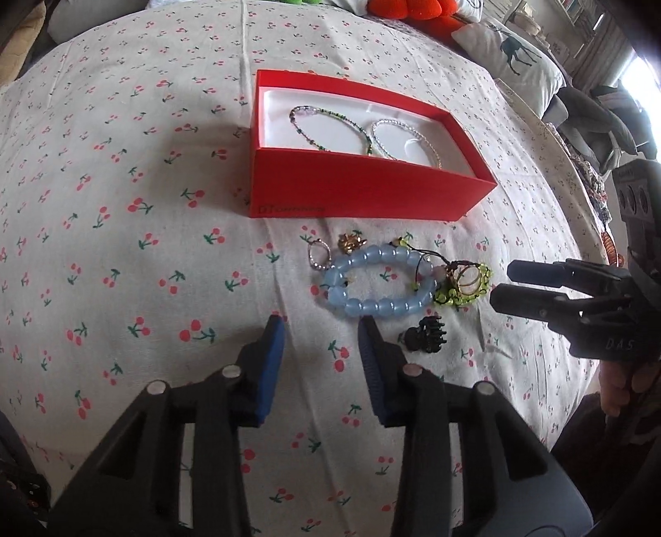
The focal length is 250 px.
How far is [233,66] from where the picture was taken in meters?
0.20

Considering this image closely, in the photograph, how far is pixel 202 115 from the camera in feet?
0.55

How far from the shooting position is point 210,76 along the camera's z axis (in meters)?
0.19

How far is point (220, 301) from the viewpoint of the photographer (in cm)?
12.4

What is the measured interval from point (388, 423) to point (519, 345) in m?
0.18

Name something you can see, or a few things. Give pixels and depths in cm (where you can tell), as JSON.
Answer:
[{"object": "red box", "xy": [351, 193], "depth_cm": 14.6}, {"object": "green-and-gold bead charm", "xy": [457, 286], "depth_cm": 16.4}, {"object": "blue bead bracelet", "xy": [374, 308]}, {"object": "orange plush", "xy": [408, 13]}, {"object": "small ring", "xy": [318, 256]}, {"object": "deer-print pillow", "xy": [512, 54]}]

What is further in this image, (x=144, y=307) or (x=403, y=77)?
(x=403, y=77)

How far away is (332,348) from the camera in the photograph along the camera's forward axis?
0.434ft

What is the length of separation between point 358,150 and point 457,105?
337mm

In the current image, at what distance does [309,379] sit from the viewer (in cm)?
12.1

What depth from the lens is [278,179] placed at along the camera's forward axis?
124mm

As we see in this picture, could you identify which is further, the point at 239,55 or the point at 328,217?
the point at 239,55

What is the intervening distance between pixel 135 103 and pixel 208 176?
0.13 m

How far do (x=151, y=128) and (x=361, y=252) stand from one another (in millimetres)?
189

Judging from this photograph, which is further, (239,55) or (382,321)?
(239,55)

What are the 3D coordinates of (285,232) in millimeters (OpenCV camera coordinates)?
(-21, -17, 153)

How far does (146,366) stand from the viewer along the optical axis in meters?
0.10

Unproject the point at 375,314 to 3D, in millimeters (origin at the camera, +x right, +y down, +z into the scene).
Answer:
(34, 32, 149)
